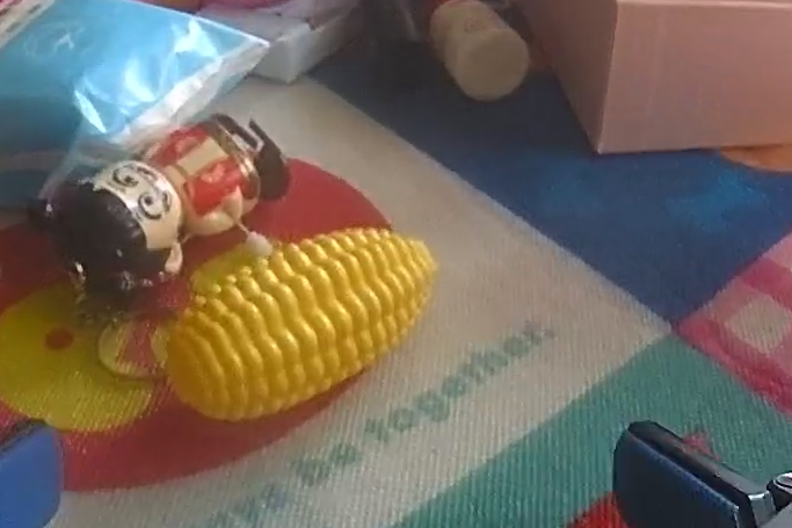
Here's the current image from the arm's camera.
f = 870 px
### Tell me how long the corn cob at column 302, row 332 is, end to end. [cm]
6.4

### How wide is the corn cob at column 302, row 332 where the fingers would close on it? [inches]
1.2

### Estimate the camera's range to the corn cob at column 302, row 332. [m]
0.172

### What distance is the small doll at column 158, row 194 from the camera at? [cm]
21.1

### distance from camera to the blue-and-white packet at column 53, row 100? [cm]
21.7

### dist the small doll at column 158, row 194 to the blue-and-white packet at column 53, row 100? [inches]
1.5

